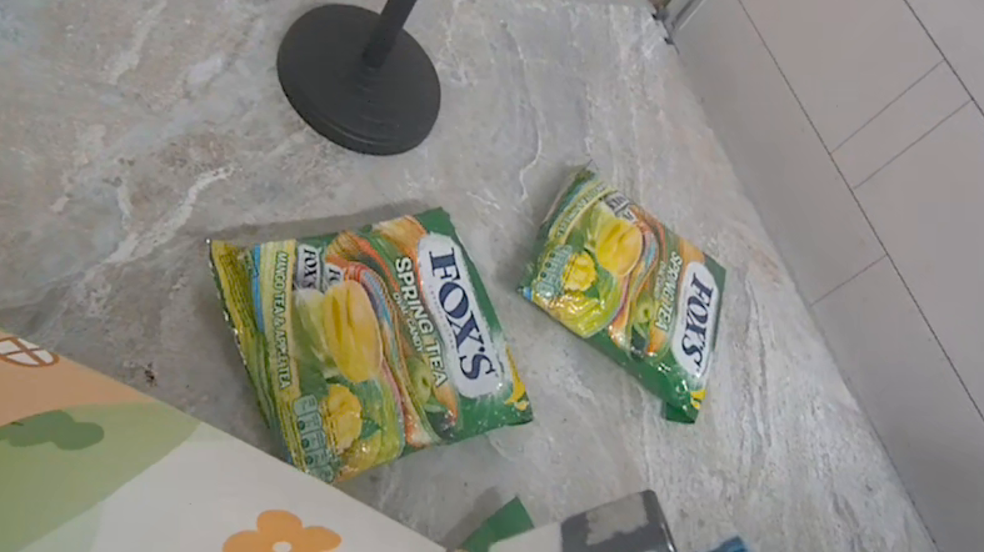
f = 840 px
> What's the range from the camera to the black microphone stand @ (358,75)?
0.551 meters
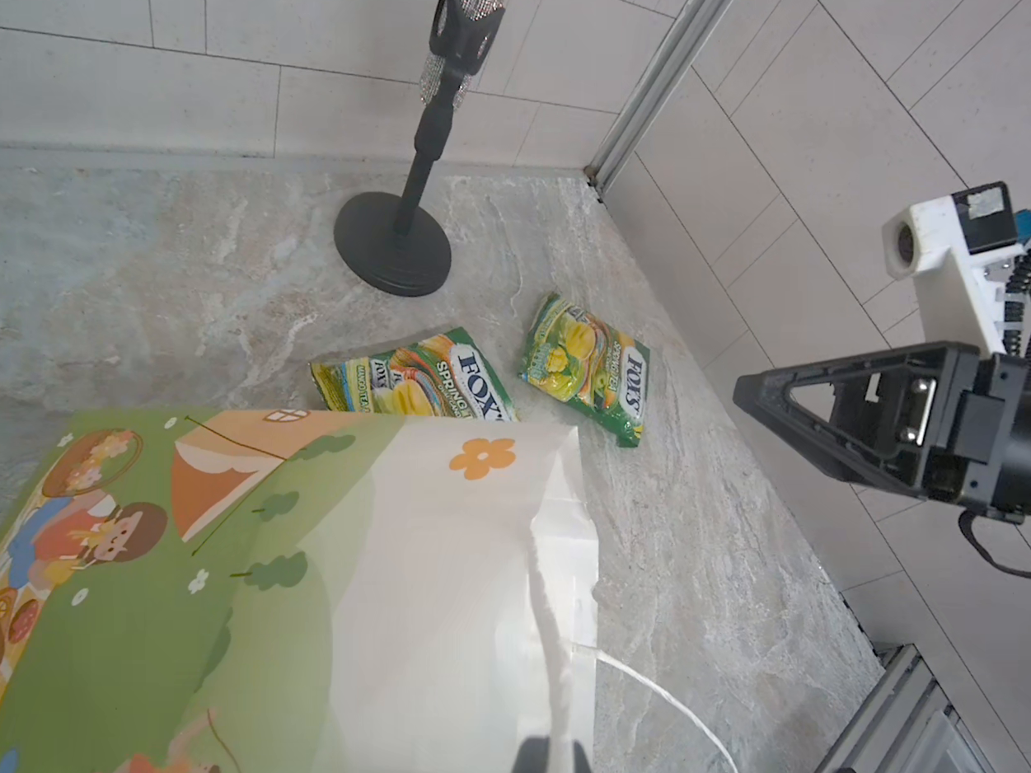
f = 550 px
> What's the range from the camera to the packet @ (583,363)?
0.586 meters
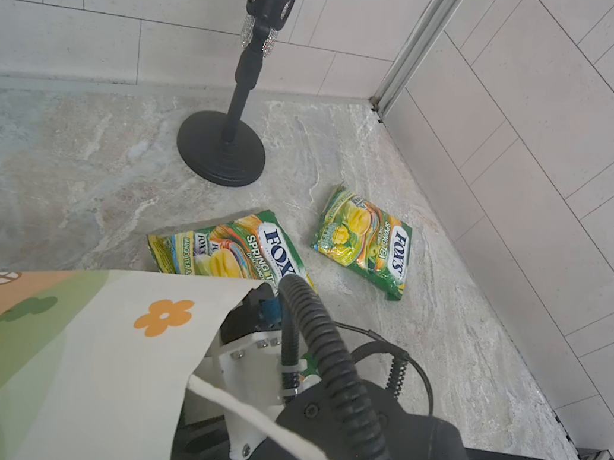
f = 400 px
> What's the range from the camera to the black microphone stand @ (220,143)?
0.522 meters
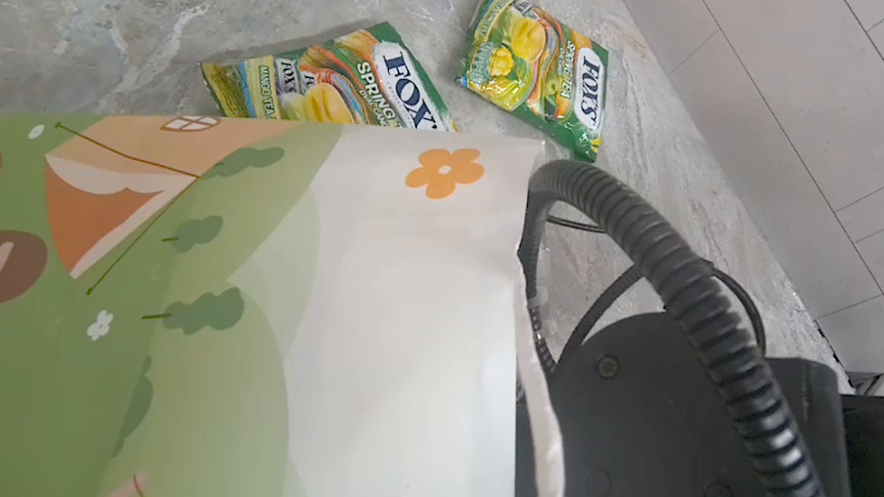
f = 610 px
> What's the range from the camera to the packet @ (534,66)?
0.563 meters
